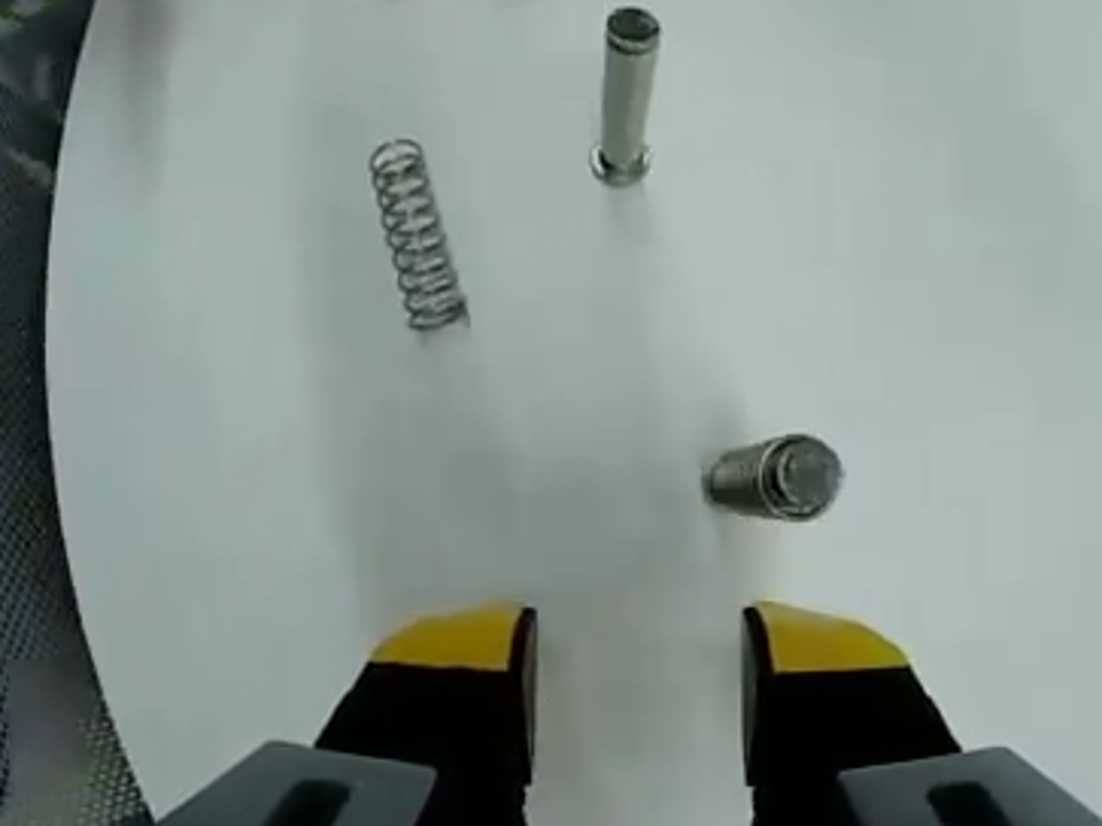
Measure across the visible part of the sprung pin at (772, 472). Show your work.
Actual span ≈ 1.5 cm
Endpoints: (772, 438), (772, 517)
Span in the image = 517 − 438 = 79 px
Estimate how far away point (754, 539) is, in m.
0.15
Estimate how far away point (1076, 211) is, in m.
0.19
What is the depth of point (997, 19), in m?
0.21
